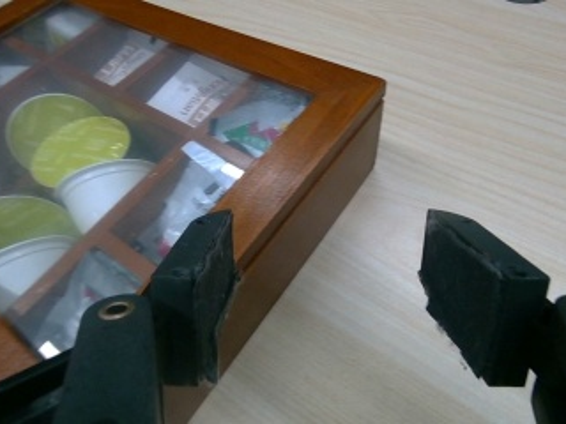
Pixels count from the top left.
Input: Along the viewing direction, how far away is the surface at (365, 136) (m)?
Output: Depth: 0.189 metres.
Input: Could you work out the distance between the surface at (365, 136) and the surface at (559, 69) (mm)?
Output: Estimated: 175 millimetres.
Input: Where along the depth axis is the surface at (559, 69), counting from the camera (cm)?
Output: Close to 25.7 centimetres.
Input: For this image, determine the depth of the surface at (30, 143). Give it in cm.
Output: It's roughly 20.3 centimetres from the lens.
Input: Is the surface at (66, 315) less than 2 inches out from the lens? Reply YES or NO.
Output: NO
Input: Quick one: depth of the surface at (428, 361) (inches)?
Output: Approximately 6.6 inches.
